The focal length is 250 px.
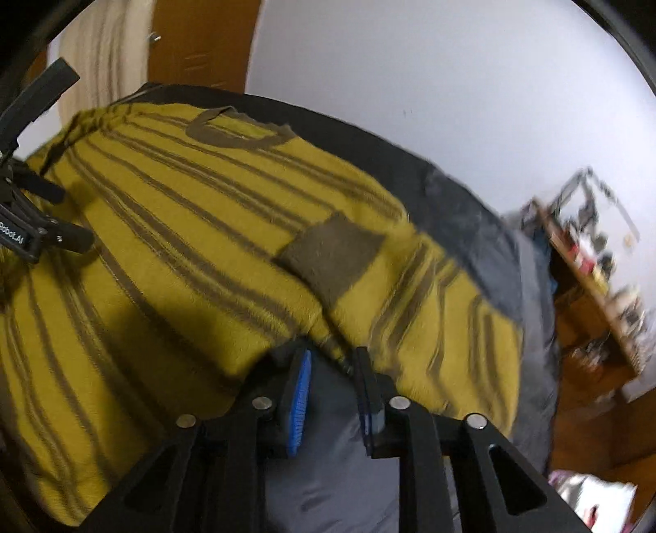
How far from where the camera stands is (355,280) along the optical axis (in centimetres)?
17.3

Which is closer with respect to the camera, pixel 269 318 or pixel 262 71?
pixel 269 318

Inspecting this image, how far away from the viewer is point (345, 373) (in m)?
0.163

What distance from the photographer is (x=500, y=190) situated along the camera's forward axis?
3.886ft

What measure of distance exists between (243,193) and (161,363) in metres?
0.161

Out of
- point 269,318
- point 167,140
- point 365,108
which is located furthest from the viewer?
point 365,108

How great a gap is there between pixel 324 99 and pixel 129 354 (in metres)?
1.683

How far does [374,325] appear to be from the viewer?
15.6 cm

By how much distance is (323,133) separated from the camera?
1.175ft

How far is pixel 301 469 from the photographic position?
12.8 cm

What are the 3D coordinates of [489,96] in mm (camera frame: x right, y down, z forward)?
(837, -1003, 864)

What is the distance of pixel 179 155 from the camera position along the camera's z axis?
226 millimetres

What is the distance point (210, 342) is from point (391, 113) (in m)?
1.537

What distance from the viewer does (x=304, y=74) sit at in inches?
46.96

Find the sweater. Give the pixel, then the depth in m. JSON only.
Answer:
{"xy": [164, 246], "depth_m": 0.158}

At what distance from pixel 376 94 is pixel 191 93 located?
117.4 cm

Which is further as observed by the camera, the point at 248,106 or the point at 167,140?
the point at 248,106

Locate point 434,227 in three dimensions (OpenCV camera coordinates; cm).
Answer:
(12.4, -6.9, 28.6)
